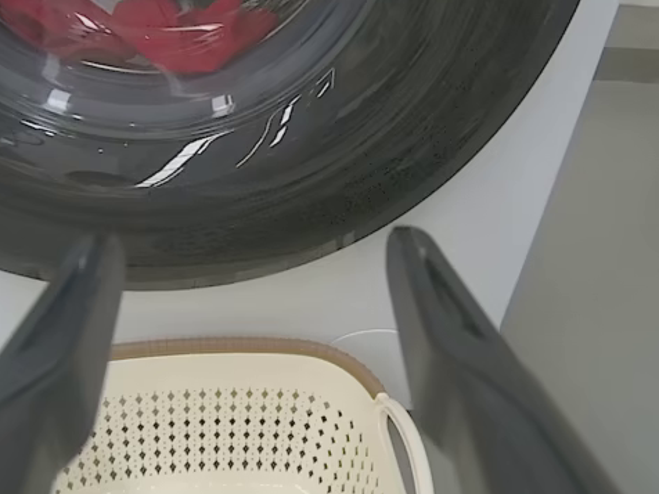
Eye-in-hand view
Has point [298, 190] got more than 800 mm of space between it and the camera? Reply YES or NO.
NO
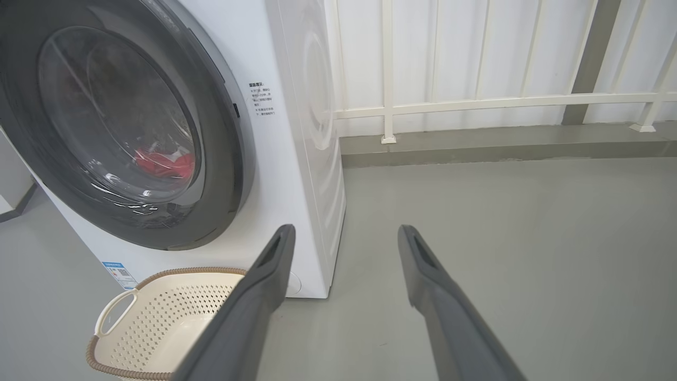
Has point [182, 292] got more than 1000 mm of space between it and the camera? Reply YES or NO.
NO
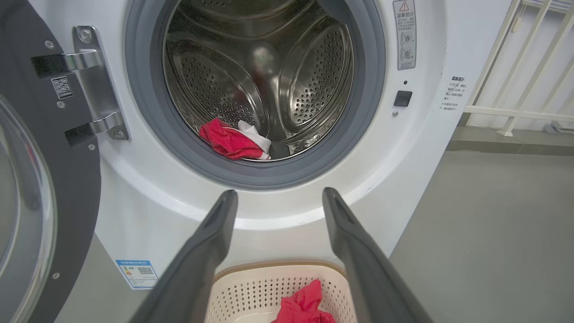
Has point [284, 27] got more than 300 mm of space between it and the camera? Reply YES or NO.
YES
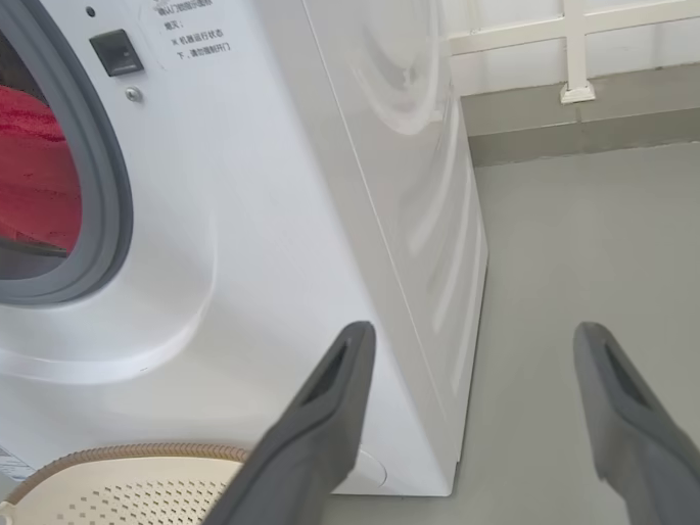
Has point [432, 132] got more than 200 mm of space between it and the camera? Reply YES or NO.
YES
